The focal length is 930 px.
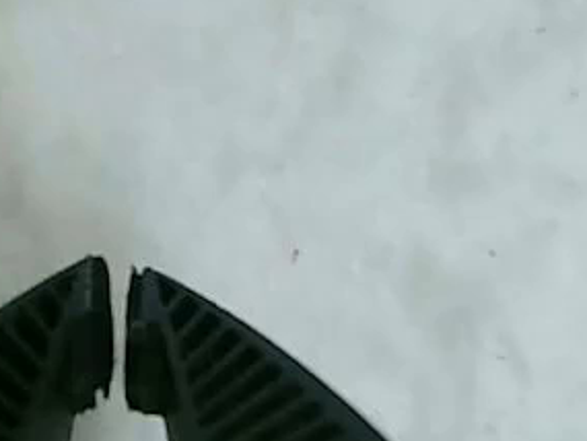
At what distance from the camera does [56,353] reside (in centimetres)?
11.8

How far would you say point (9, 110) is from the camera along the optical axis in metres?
0.174

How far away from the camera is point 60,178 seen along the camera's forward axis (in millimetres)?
175

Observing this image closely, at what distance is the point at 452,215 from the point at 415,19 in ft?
0.131

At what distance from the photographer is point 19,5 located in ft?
0.577

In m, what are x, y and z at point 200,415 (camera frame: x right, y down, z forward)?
(-0.011, 0.023, 0.108)

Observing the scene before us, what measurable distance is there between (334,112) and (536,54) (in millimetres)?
45

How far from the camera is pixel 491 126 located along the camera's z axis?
0.192 metres

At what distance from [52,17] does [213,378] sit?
9.4 cm

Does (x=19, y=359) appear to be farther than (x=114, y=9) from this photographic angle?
No

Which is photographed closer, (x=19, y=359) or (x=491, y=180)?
(x=19, y=359)

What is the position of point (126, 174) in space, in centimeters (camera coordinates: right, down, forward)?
(-3.2, -0.9, 17.7)

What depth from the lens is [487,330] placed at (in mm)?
191

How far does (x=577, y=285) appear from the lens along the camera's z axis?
0.197 metres

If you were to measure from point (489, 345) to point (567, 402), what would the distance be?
0.063 ft

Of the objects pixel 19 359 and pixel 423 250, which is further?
pixel 423 250

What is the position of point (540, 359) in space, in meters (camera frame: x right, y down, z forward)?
(0.049, 0.028, 0.194)

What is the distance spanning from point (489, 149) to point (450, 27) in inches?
1.01

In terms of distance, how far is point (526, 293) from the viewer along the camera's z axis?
194mm

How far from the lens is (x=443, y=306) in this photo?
19.0 cm
